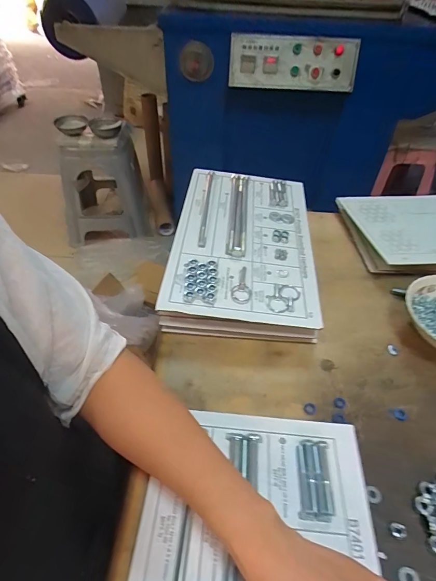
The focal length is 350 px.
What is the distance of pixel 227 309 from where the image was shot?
0.47m

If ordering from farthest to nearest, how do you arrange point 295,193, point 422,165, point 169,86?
point 422,165 → point 169,86 → point 295,193

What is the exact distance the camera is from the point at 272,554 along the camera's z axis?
260 mm

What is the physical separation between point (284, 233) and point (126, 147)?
4.253 feet

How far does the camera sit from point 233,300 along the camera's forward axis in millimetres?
483

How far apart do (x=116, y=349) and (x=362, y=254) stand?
48.6 centimetres

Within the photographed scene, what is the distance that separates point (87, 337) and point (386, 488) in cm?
34.7

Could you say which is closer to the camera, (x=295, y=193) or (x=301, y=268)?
(x=301, y=268)

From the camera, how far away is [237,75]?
4.214 ft

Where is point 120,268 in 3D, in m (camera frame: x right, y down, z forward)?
(-0.457, -0.103, 1.620)

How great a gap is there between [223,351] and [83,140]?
1.36 metres

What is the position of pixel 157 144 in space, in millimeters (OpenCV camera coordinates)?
(-357, -861, 2051)

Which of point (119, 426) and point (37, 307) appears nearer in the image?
point (37, 307)

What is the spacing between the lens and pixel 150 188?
82.11 inches

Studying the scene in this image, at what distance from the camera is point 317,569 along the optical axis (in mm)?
260

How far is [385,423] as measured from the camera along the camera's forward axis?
1.397 ft

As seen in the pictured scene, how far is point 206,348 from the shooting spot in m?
0.49

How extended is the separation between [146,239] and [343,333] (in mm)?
1414

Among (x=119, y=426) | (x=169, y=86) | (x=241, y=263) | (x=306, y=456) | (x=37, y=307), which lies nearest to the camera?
(x=37, y=307)

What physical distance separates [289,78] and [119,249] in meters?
1.02

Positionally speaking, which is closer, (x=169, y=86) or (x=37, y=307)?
(x=37, y=307)

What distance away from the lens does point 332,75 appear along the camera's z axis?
1313mm

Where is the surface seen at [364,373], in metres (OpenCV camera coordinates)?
(0.198, 0.112, 0.470)
